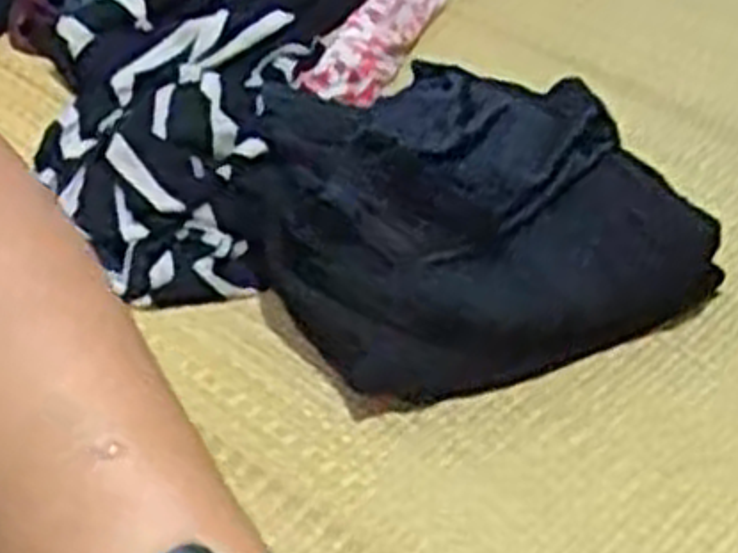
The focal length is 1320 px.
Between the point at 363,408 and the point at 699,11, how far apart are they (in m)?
0.570

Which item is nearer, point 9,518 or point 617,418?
point 9,518

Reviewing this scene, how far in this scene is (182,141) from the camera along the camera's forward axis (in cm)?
78.7

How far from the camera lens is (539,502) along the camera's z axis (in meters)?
0.664

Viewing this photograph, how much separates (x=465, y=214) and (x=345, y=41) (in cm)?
26.6

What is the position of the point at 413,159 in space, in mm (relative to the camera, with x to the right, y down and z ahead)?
(25, -66, 739)

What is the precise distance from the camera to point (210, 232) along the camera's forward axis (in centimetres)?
76.8

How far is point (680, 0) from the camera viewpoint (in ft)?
3.687

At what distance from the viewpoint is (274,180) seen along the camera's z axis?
749 millimetres

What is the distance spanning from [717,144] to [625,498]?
34.5cm

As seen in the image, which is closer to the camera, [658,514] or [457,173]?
[658,514]

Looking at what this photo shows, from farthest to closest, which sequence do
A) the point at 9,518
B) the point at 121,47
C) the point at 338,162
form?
the point at 121,47 > the point at 338,162 > the point at 9,518

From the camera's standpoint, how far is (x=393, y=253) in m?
0.698

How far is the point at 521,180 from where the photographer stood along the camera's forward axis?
746 mm

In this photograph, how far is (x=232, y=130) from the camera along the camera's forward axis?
78.6 centimetres

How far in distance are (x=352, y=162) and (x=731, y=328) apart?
0.814 ft

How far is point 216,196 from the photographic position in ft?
2.535

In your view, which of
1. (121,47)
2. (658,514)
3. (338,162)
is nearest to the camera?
(658,514)

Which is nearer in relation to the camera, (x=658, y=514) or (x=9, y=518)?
(x=9, y=518)

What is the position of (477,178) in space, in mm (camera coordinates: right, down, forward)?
(60, -54, 738)

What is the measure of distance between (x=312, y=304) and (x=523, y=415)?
0.416ft

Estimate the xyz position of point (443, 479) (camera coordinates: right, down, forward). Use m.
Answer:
(0.037, 0.101, 0.669)

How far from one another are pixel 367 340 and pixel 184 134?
19.1 centimetres
